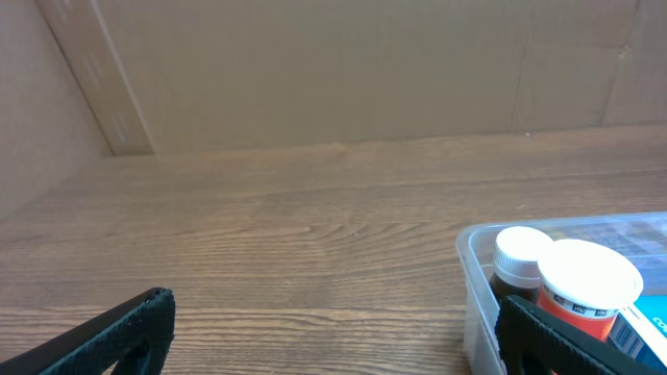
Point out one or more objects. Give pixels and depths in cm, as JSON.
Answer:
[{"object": "plain cardboard wall", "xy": [313, 73], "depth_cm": 54.6}, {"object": "orange-labelled bottle", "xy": [589, 286], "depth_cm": 12.6}, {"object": "smaller dark bottle", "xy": [518, 260], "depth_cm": 17.5}]

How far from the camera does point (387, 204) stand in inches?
16.99

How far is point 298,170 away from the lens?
0.537 metres

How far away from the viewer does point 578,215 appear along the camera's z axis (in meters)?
0.375

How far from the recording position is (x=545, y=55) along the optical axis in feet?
1.683

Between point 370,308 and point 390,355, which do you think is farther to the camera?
point 370,308

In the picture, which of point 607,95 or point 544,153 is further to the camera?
point 607,95

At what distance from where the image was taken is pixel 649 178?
42.3 cm

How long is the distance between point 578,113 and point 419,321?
49.3 centimetres

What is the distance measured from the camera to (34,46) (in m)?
0.523

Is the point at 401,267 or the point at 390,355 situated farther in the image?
the point at 401,267

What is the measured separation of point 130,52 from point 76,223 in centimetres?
28.2

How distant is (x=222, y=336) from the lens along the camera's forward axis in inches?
11.23

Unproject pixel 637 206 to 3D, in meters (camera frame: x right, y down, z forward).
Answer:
(0.341, 0.021, 0.377)

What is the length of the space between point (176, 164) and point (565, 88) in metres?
0.668

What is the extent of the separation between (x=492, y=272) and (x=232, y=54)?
49.9cm

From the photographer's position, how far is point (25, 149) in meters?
0.523

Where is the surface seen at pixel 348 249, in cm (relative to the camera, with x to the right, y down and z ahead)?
(1.5, 6.6, 36.5)
